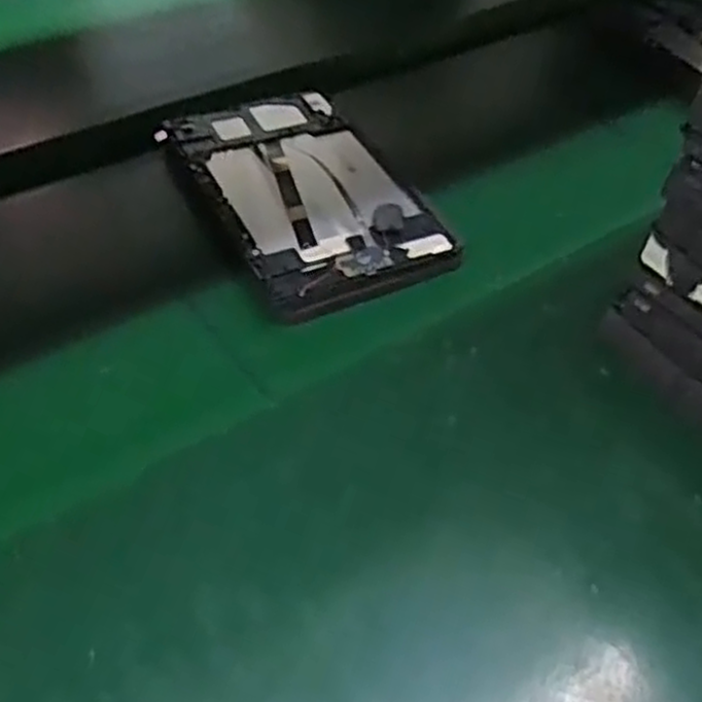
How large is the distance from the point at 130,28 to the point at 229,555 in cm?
77.6

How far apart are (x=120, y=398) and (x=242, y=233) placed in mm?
152

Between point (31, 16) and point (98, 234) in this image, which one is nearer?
point (98, 234)

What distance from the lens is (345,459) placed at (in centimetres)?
49.7

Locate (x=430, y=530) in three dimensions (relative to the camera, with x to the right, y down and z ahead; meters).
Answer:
(0.045, 0.103, 0.467)

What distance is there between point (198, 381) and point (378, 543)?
16.0cm

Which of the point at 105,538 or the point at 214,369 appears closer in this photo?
the point at 105,538

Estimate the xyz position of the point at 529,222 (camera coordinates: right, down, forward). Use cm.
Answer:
(14.6, -10.5, 66.7)

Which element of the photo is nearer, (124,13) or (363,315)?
(363,315)

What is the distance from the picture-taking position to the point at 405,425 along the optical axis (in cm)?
51.7

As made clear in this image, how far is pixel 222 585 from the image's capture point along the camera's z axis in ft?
1.434

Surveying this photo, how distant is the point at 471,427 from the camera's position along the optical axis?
1.689 feet

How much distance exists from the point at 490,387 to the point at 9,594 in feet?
1.014

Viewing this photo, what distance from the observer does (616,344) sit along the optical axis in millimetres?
547

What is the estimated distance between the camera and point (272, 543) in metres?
0.455

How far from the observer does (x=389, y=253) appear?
586mm

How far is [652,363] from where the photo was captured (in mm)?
533

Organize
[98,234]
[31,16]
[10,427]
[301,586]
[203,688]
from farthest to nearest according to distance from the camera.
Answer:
[31,16] → [98,234] → [10,427] → [301,586] → [203,688]

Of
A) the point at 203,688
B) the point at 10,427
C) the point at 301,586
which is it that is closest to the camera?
the point at 203,688

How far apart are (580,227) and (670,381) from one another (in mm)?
179

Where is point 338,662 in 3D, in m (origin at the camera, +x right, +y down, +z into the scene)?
(-0.007, 0.156, 0.410)

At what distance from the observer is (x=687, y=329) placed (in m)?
0.517

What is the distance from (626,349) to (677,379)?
0.123ft
